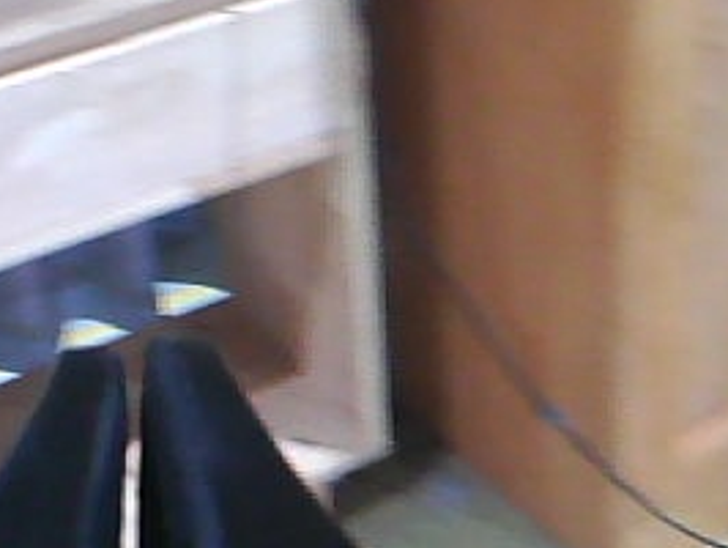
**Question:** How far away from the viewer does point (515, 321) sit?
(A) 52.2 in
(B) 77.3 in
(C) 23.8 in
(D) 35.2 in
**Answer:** A

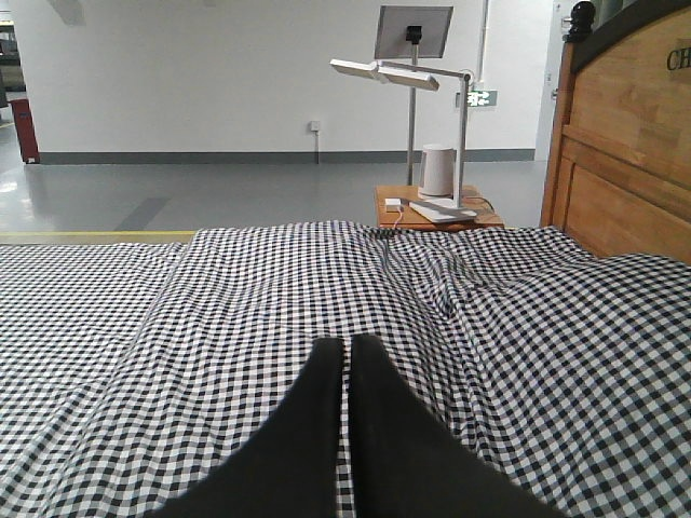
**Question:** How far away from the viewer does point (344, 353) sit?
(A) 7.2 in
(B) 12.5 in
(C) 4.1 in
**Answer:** C

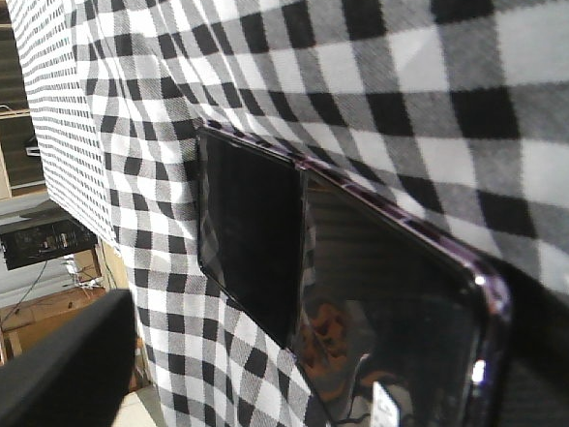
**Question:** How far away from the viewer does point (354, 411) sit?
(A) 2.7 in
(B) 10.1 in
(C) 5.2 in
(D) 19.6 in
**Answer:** C

